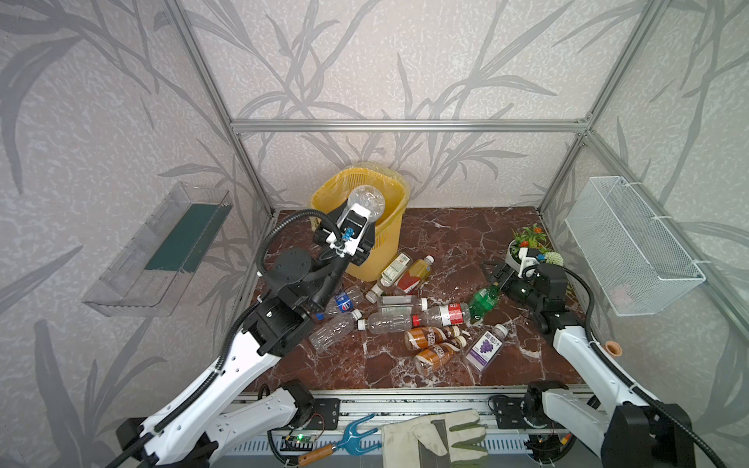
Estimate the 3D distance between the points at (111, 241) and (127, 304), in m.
0.139
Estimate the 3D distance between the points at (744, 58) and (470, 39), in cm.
56.1
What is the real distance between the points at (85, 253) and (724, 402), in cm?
129.1
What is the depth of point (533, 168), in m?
1.121
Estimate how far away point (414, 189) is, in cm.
120.1
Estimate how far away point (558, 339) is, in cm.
58.0
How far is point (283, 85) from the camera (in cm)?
87.5
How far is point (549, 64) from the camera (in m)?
0.842
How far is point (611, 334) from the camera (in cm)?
89.3
